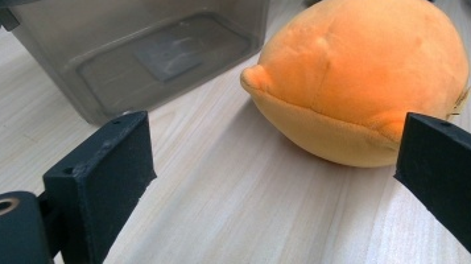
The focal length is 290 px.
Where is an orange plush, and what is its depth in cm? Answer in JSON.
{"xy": [363, 62], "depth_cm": 14.9}
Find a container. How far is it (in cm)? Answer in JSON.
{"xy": [135, 20], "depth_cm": 19.4}
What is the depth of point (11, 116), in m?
0.256
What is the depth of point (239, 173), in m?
0.207
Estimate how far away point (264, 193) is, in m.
0.195
